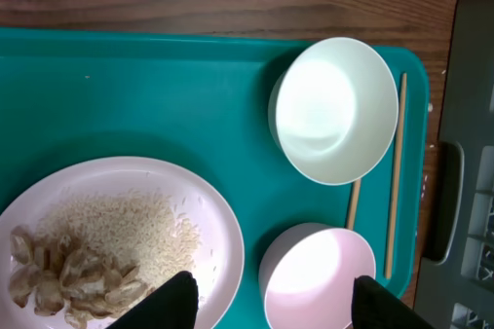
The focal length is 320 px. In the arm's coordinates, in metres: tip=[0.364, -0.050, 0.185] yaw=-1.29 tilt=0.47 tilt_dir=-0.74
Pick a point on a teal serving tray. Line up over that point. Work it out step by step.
Teal serving tray: at (78, 96)
Going straight down, the gripper lands at: (187, 174)
Gap right in the picture ≈ -0.071 m
Gap up in the picture ≈ 0.059 m
Picture right, in the arm's axes = (cos(yaw), sin(yaw)) = (cos(-1.29), sin(-1.29)) = (0.277, -0.961)
Picture up, in the arm's axes = (-sin(yaw), cos(yaw)) = (0.961, 0.277)
Move = gap right · picture right + gap up · picture up = -0.071 · (0.277, -0.961) + 0.059 · (0.961, 0.277) = (0.037, 0.085) m
Target = tip + move = (0.364, -0.050) + (0.037, 0.085) = (0.401, 0.035) m
Length of the move = √(0.037² + 0.085²) = 0.093 m
Lined up before the move (within 0.02 m)? 0.093 ≥ 0.02, so no
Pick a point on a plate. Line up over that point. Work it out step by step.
Plate: at (113, 175)
Going straight down, the gripper lands at: (187, 174)
Gap right in the picture ≈ -0.054 m
Gap up in the picture ≈ 0.002 m
Picture right, in the arm's axes = (cos(yaw), sin(yaw)) = (cos(-1.29), sin(-1.29)) = (0.277, -0.961)
Picture up, in the arm's axes = (-sin(yaw), cos(yaw)) = (0.961, 0.277)
Move = gap right · picture right + gap up · picture up = -0.054 · (0.277, -0.961) + 0.002 · (0.961, 0.277) = (-0.013, 0.052) m
Target = tip + move = (0.364, -0.050) + (-0.013, 0.052) = (0.351, 0.002) m
Length of the move = √((-0.013)² + 0.052²) = 0.054 m
Lined up before the move (within 0.02 m)? 0.054 ≥ 0.02, so no
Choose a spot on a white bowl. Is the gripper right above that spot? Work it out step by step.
White bowl: at (334, 97)
Going straight down, the gripper lands at: (187, 174)
Gap right in the picture ≈ 0.141 m
Gap up in the picture ≈ 0.062 m
Picture right, in the arm's axes = (cos(yaw), sin(yaw)) = (cos(-1.29), sin(-1.29)) = (0.277, -0.961)
Picture up, in the arm's axes = (-sin(yaw), cos(yaw)) = (0.961, 0.277)
Move = gap right · picture right + gap up · picture up = 0.141 · (0.277, -0.961) + 0.062 · (0.961, 0.277) = (0.099, -0.118) m
Target = tip + move = (0.364, -0.050) + (0.099, -0.118) = (0.463, -0.168) m
Length of the move = √(0.099² + (-0.118)²) = 0.154 m
Lined up (within 0.02 m)? 0.154 ≥ 0.02, so no
